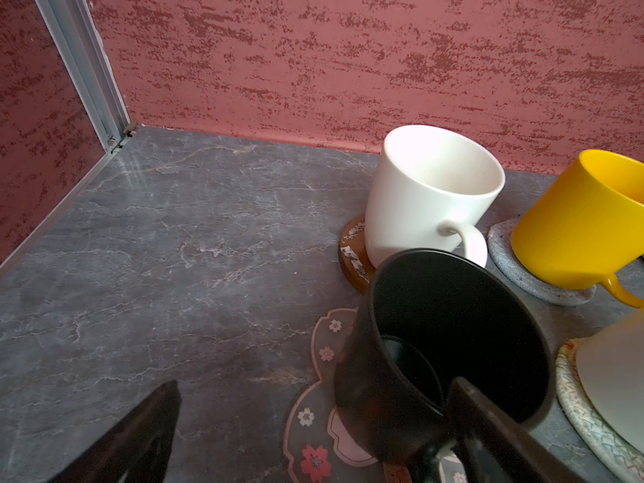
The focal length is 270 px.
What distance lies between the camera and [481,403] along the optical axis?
3.18 inches

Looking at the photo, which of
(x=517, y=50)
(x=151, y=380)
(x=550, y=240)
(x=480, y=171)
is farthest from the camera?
(x=517, y=50)

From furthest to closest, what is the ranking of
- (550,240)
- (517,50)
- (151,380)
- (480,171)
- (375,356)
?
1. (517,50)
2. (550,240)
3. (480,171)
4. (151,380)
5. (375,356)

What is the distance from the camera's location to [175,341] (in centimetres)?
19.7

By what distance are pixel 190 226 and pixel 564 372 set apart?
34.6 cm

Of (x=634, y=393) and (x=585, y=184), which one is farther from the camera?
(x=585, y=184)

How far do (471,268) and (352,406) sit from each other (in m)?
0.097

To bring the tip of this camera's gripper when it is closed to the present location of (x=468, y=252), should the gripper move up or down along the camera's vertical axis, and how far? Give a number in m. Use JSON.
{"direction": "up", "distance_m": 0.044}

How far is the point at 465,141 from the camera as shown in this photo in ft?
0.691

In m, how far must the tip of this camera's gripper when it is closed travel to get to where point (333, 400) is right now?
0.107

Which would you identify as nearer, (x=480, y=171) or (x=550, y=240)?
(x=480, y=171)

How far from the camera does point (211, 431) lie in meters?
0.167

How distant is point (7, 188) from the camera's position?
26.6cm

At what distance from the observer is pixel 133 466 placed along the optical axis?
7.3cm

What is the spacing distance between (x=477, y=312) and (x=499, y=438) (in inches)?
3.70

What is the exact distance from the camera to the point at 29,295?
20.3 centimetres

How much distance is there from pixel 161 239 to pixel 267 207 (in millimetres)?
110

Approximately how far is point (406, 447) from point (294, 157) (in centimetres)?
32.2

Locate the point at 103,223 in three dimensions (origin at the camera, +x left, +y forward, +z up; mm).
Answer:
(213, 257, 16)

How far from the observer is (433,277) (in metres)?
0.161

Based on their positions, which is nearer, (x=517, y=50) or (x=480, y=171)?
(x=480, y=171)

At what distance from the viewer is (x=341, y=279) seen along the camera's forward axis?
0.254 meters

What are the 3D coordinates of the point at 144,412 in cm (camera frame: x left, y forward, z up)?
(5.1, 7.7, -4.6)

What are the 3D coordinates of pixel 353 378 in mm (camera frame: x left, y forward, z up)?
(-16, 144, -67)

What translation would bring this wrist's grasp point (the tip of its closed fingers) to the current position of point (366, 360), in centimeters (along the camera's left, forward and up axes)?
(-2.4, 2.9, 0.0)

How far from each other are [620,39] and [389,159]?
0.390 m

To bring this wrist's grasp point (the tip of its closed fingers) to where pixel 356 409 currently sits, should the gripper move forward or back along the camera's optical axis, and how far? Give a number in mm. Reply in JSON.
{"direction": "forward", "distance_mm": 58}
